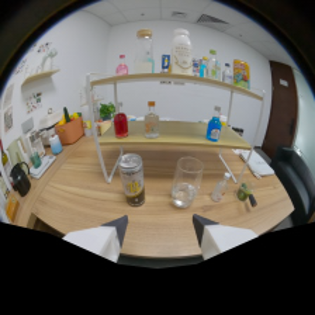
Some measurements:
Seen from the camera, the soda can @ x=131, y=180 lies at a depth of 27 centimetres.
Seen from the camera, the wooden table @ x=232, y=218 lies at a depth of 28 centimetres.
Seen from the camera, the point at x=164, y=245 lies at a depth of 23 centimetres.
Seen from the camera, the point at x=208, y=256 lies at a depth of 7 centimetres.
Seen from the camera, the point at x=72, y=220 lies at a depth of 26 centimetres.
Seen from the camera, the point at x=103, y=72 lies at a depth of 149 centimetres.
